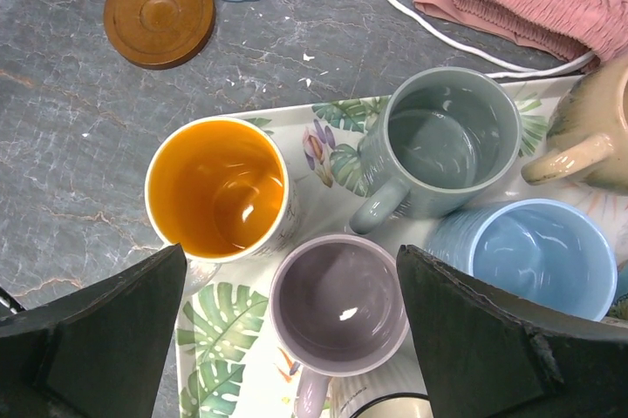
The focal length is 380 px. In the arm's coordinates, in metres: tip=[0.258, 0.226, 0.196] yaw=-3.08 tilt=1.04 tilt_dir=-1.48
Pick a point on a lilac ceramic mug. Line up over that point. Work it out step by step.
Lilac ceramic mug: at (337, 313)
Going straight down, the gripper lands at: (300, 258)
Error right in the picture ≈ 0.028 m
Error up in the picture ≈ -0.045 m
Picture right, in the arm's axes = (cos(yaw), sin(yaw)) = (cos(-3.08), sin(-3.08)) = (-0.998, -0.062)
Picture up, in the arm's axes = (-sin(yaw), cos(yaw)) = (0.062, -0.998)
Move = error right · picture right + error up · picture up = 0.028 · (-0.998, -0.062) + (-0.045) · (0.062, -0.998) = (-0.031, 0.043) m
New position = tip + move = (0.258, 0.226) + (-0.031, 0.043) = (0.227, 0.269) m
Length of the move = √((-0.031)² + 0.043²) = 0.053 m
Lined up before moving (within 0.02 m)? 0.053 ≥ 0.02, so no
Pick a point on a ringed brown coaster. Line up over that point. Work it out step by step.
Ringed brown coaster: at (158, 30)
Going straight down, the gripper lands at: (300, 258)
Error right in the picture ≈ -0.140 m
Error up in the picture ≈ 0.223 m
Picture right, in the arm's axes = (cos(yaw), sin(yaw)) = (cos(-3.08), sin(-3.08)) = (-0.998, -0.062)
Picture up, in the arm's axes = (-sin(yaw), cos(yaw)) = (0.062, -0.998)
Move = error right · picture right + error up · picture up = -0.140 · (-0.998, -0.062) + 0.223 · (0.062, -0.998) = (0.154, -0.214) m
New position = tip + move = (0.258, 0.226) + (0.154, -0.214) = (0.412, 0.012) m
Length of the move = √(0.154² + (-0.214)²) = 0.264 m
Lined up before moving (within 0.02 m)? 0.264 ≥ 0.02, so no
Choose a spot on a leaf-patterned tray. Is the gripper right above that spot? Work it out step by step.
Leaf-patterned tray: at (237, 372)
Going straight down, the gripper lands at: (300, 258)
Error right in the picture ≈ -0.059 m
Error up in the picture ≈ -0.096 m
Picture right, in the arm's axes = (cos(yaw), sin(yaw)) = (cos(-3.08), sin(-3.08)) = (-0.998, -0.062)
Picture up, in the arm's axes = (-sin(yaw), cos(yaw)) = (0.062, -0.998)
Move = error right · picture right + error up · picture up = -0.059 · (-0.998, -0.062) + (-0.096) · (0.062, -0.998) = (0.053, 0.099) m
New position = tip + move = (0.258, 0.226) + (0.053, 0.099) = (0.311, 0.325) m
Length of the move = √(0.053² + 0.099²) = 0.112 m
Lined up (within 0.02 m)? 0.112 ≥ 0.02, so no
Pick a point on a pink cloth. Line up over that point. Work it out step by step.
Pink cloth: at (561, 26)
Going straight down, the gripper lands at: (300, 258)
Error right in the picture ≈ 0.210 m
Error up in the picture ≈ 0.184 m
Picture right, in the arm's axes = (cos(yaw), sin(yaw)) = (cos(-3.08), sin(-3.08)) = (-0.998, -0.062)
Picture up, in the arm's axes = (-sin(yaw), cos(yaw)) = (0.062, -0.998)
Move = error right · picture right + error up · picture up = 0.210 · (-0.998, -0.062) + 0.184 · (0.062, -0.998) = (-0.198, -0.197) m
New position = tip + move = (0.258, 0.226) + (-0.198, -0.197) = (0.060, 0.029) m
Length of the move = √((-0.198)² + (-0.197)²) = 0.279 m
Lined up before moving (within 0.02 m)? 0.279 ≥ 0.02, so no
